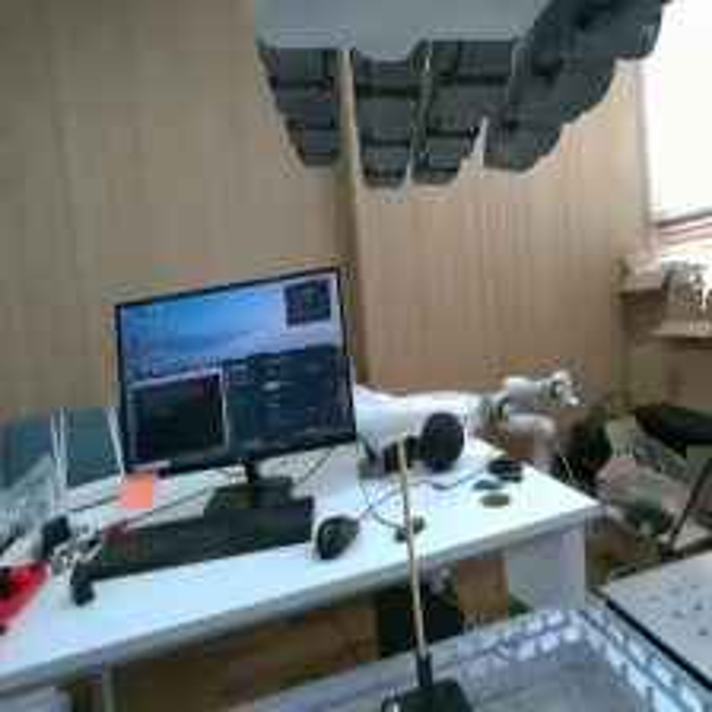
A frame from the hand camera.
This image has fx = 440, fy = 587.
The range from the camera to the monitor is 104.0 cm.
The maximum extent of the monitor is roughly 53.4 cm.
